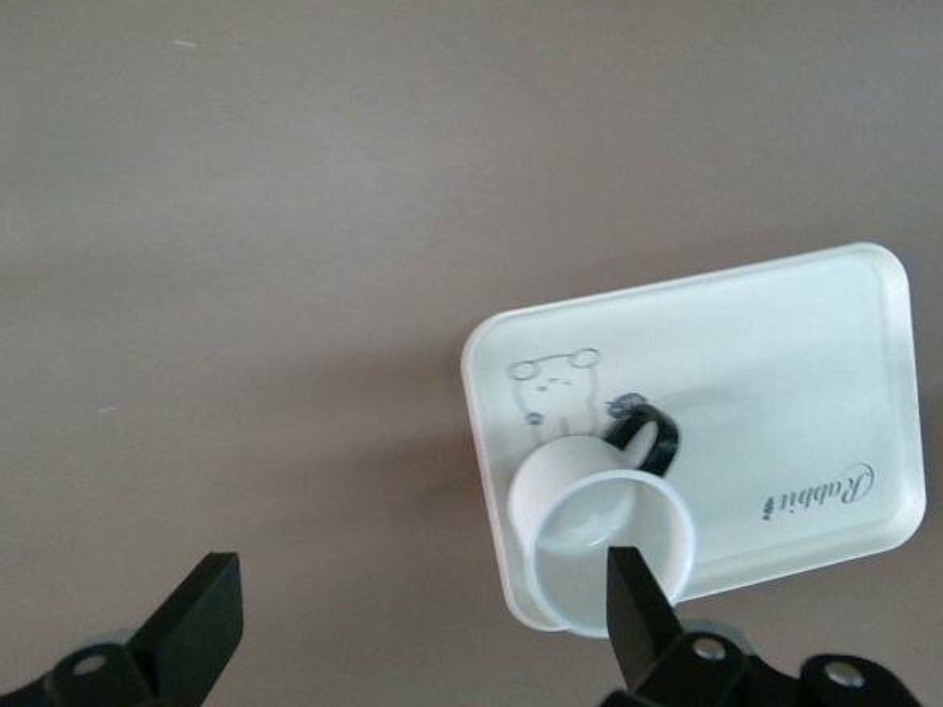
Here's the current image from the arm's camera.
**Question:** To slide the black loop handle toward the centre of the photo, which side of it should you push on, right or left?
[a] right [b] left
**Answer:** [a] right

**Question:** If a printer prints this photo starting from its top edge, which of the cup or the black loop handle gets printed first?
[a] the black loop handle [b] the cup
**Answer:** [a] the black loop handle

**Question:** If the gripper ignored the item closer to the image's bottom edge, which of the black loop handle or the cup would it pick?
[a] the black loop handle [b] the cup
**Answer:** [a] the black loop handle

